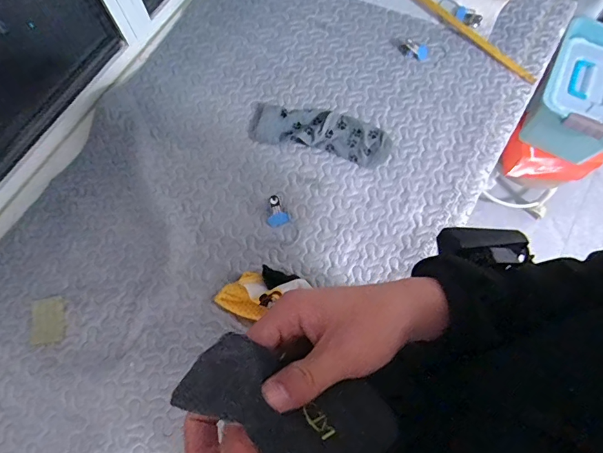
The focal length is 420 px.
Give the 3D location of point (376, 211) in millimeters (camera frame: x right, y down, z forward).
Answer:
(133, -26, 751)

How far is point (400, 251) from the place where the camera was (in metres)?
0.73

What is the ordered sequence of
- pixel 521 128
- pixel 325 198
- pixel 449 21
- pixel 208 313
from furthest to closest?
pixel 521 128
pixel 449 21
pixel 325 198
pixel 208 313

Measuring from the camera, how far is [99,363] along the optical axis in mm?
666

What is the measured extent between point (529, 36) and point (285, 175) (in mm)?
597

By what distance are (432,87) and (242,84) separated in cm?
37.8

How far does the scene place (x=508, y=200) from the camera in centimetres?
143.0

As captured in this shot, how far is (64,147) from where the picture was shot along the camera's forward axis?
0.83 meters

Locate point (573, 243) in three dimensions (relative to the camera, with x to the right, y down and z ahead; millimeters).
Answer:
(856, 53, 1320)

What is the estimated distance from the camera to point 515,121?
803mm

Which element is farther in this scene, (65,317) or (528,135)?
(528,135)

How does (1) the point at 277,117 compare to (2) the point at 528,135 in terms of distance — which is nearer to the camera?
(1) the point at 277,117

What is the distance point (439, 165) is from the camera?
775 mm

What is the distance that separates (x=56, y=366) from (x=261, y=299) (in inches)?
13.47

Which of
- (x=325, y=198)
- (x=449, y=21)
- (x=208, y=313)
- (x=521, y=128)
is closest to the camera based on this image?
(x=208, y=313)

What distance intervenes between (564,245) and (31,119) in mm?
1459

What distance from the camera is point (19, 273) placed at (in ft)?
2.36

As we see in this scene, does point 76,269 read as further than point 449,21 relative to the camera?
No

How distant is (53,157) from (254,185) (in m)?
0.41

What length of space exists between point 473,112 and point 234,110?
46.6cm

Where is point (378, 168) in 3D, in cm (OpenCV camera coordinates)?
(14.1, -10.7, 77.6)

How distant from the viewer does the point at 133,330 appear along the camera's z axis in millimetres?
687

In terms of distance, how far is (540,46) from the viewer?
87.4cm
